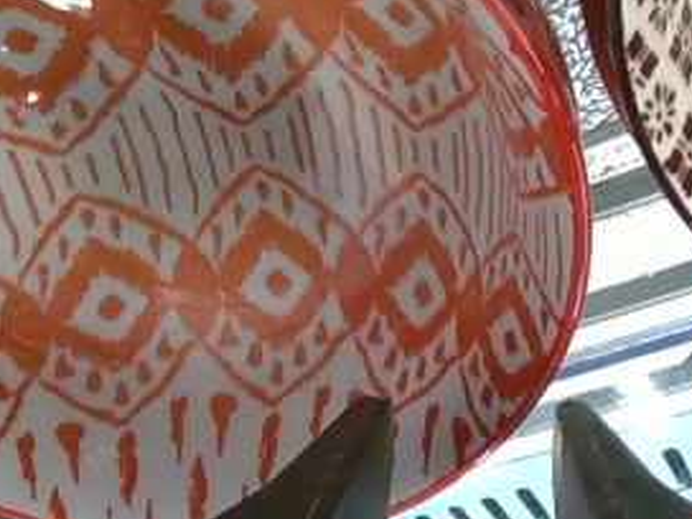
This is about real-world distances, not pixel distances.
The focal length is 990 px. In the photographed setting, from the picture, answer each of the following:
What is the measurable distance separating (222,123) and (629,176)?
85mm

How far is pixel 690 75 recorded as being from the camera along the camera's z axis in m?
0.120

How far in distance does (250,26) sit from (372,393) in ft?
0.206

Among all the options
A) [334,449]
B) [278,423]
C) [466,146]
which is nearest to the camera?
[334,449]

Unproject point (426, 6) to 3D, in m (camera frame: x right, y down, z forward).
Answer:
(0.012, -0.036, 0.141)

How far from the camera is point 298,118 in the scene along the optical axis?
170 mm

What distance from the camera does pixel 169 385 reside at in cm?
18.0

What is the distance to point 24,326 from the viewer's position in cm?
17.7

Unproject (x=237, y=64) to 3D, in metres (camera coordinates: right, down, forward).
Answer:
(-0.017, -0.032, 0.167)

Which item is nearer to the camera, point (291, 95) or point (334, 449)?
point (334, 449)

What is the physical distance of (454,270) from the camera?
16.0 cm

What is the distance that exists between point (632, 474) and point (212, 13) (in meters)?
0.099

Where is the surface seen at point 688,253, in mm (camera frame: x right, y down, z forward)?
(76, -1, 214)

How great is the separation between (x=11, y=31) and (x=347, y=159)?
0.055 m

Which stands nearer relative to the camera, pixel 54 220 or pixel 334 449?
pixel 334 449

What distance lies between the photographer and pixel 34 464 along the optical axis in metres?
0.168

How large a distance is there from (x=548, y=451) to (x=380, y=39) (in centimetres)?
15.0

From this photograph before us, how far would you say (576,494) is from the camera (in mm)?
105

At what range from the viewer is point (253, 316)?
18.3cm

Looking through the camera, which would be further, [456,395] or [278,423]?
[278,423]

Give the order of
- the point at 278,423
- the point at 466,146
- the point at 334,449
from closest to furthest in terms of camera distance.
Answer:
1. the point at 334,449
2. the point at 466,146
3. the point at 278,423

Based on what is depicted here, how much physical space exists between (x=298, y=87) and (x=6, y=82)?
46 mm

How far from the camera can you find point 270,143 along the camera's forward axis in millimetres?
174
